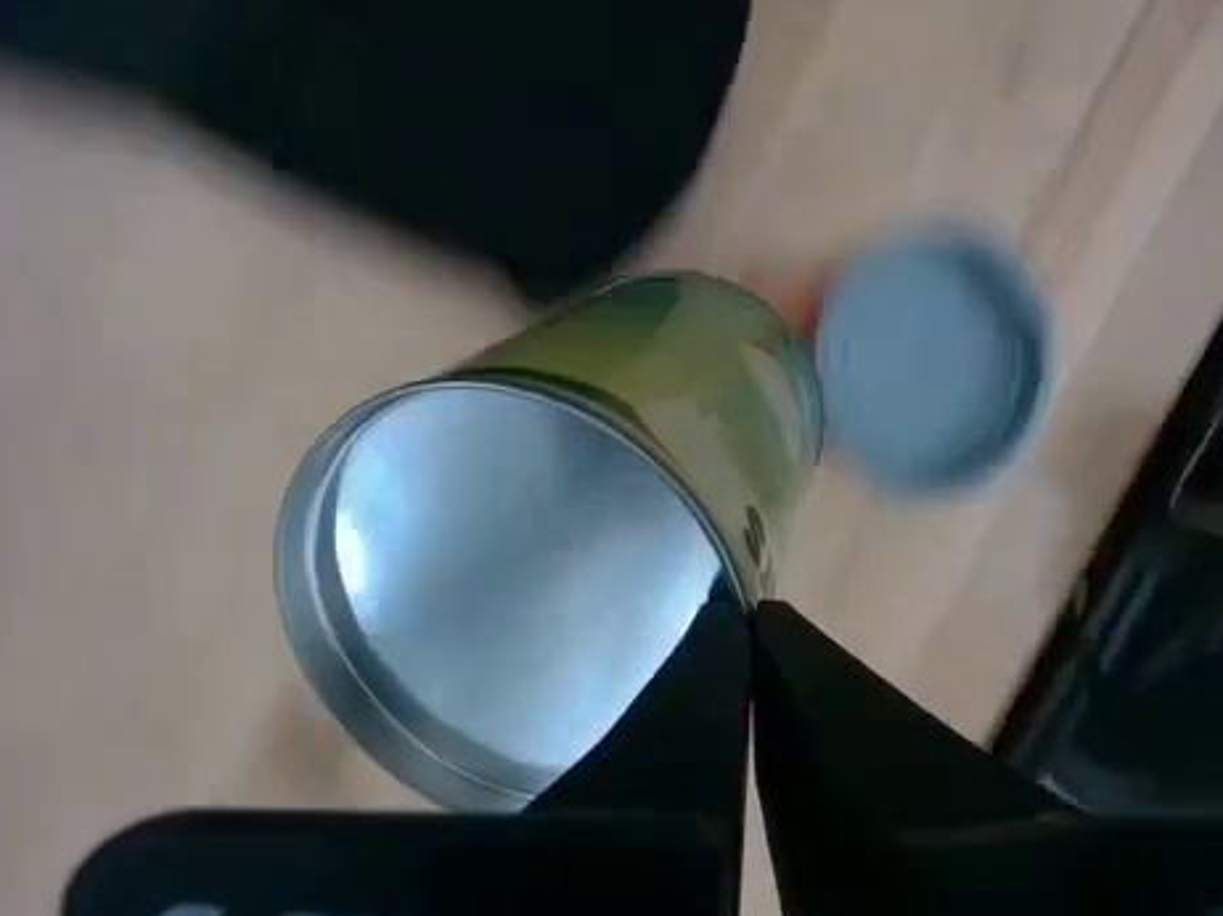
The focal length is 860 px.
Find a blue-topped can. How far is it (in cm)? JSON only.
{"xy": [933, 358], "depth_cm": 21.1}
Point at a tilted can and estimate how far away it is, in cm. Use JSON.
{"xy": [575, 504], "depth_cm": 12.8}
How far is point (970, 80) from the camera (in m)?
0.286
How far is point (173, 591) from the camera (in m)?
0.247
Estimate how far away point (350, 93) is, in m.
0.229
